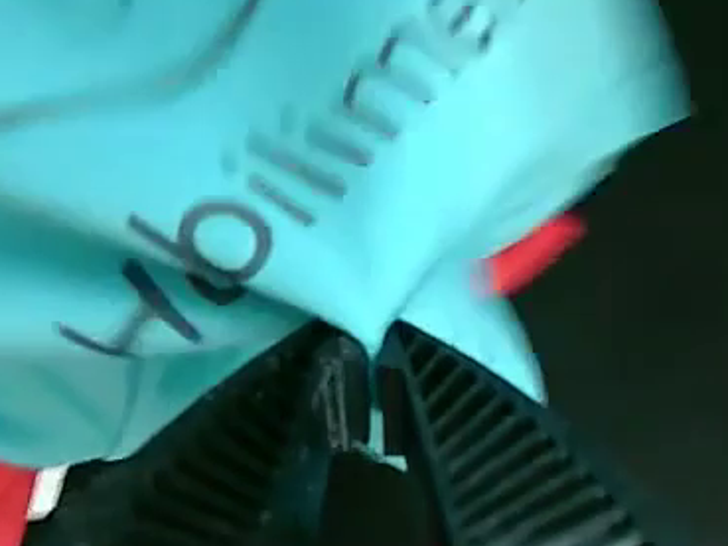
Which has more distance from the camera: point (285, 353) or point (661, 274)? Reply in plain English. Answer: Point (661, 274) is more distant.
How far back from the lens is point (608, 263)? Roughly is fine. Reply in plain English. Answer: That's 24 cm.
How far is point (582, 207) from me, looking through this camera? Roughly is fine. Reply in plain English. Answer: Roughly 24 cm from the viewpoint.
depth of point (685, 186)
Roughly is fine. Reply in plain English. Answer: The camera is 23 cm from point (685, 186).
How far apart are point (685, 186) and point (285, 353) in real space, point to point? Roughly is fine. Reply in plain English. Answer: About 15 cm, straight-line.
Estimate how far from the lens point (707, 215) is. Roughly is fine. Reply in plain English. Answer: Estimated at 23 cm.
